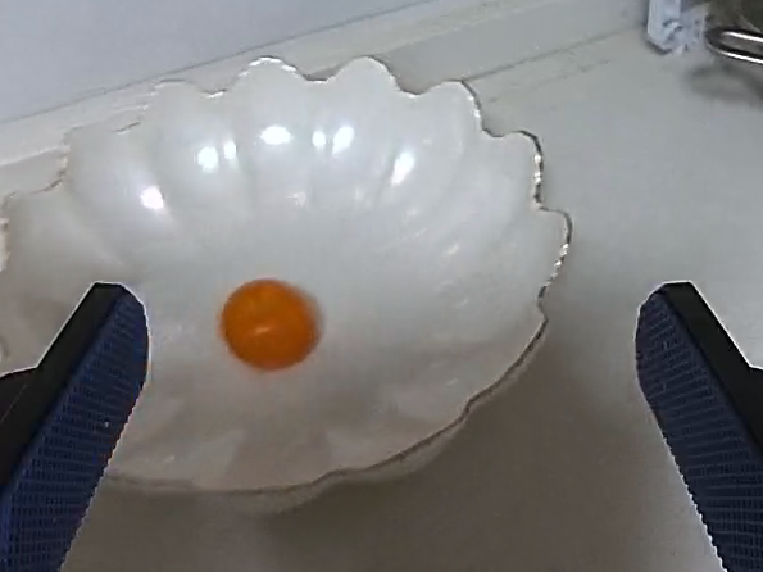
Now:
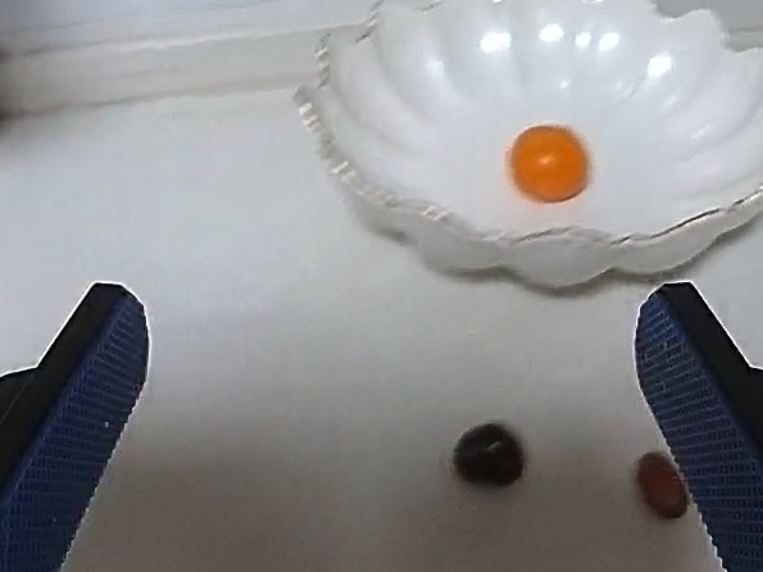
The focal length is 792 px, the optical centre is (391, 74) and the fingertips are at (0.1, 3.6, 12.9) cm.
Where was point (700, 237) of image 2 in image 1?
[451, 405]
